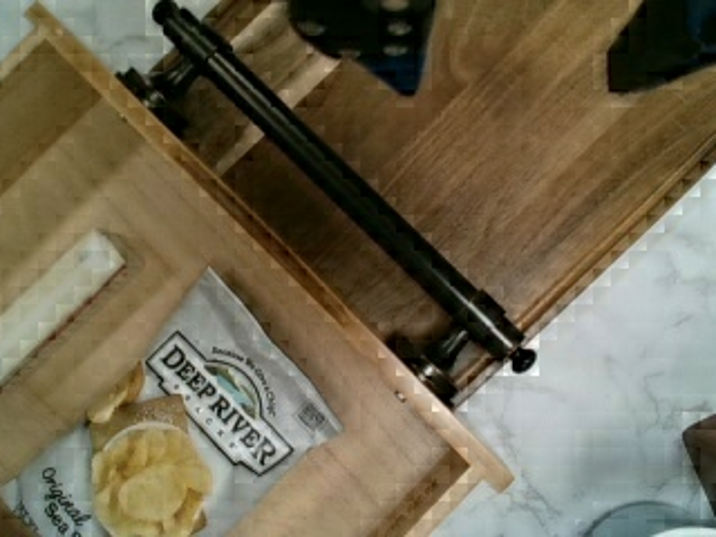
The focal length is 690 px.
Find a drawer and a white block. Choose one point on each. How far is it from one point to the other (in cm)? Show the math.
Drawer: at (117, 291), depth: about 44.8 cm
White block: at (41, 309), depth: about 41.5 cm
Difference in the image plane: about 3.4 cm
Depth difference = 44.8 - 41.5 = 3.3 cm
Distance = sqrt(difference in the image plane^2 + depth difference^2) = sqrt(3.4^2 + 3.3^2) = 4.7 cm
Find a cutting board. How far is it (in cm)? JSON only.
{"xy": [522, 191], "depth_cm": 45.8}
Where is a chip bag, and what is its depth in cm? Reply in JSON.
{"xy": [198, 437], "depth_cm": 39.8}
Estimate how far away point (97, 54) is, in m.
0.482
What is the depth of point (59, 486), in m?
0.404
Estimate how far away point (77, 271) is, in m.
0.417
